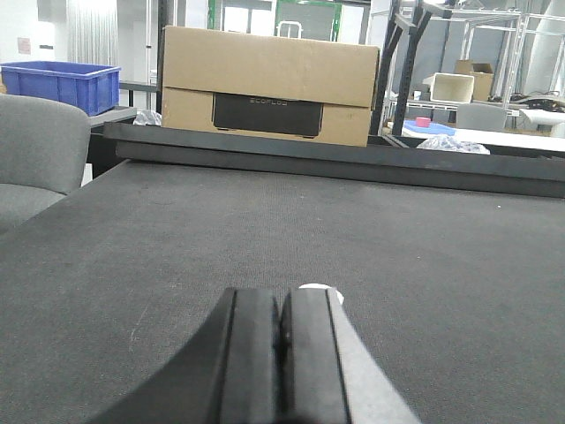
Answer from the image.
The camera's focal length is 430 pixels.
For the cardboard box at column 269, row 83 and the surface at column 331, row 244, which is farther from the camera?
the cardboard box at column 269, row 83

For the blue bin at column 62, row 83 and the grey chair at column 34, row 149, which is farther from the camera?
the blue bin

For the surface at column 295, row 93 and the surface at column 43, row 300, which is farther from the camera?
the surface at column 295, row 93

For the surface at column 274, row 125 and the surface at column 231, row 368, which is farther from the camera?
the surface at column 274, row 125

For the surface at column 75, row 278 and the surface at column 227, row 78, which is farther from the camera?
the surface at column 227, row 78

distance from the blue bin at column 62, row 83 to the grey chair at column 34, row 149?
0.395 m

